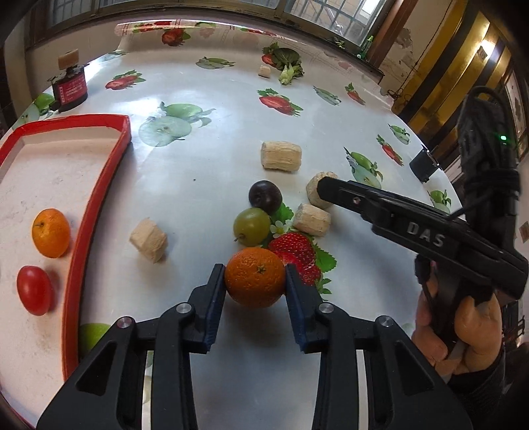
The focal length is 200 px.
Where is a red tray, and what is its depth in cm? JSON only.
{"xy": [95, 205], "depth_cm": 11.1}
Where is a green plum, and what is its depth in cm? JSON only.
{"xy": [252, 226], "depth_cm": 13.9}
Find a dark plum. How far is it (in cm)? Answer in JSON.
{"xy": [264, 197], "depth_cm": 15.5}
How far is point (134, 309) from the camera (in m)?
0.105
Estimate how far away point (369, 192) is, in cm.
11.8
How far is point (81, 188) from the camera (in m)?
0.129
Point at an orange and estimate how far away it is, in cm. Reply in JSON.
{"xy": [254, 276], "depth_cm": 10.3}
